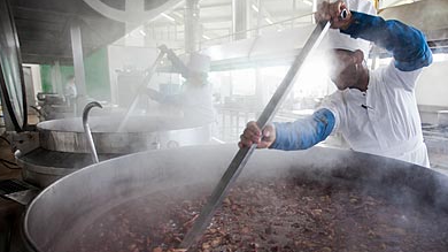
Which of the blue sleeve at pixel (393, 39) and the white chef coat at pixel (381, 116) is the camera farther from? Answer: The white chef coat, it's more distant.
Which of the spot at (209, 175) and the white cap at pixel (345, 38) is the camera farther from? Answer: The spot at (209, 175), it's more distant.
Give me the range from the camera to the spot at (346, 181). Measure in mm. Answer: 1750 millimetres or so.
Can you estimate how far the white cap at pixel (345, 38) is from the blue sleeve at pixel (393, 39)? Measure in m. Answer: My estimate is 0.25 metres.
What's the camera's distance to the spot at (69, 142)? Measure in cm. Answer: The depth is 185 centimetres.
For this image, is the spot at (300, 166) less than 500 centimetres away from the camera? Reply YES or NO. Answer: YES.
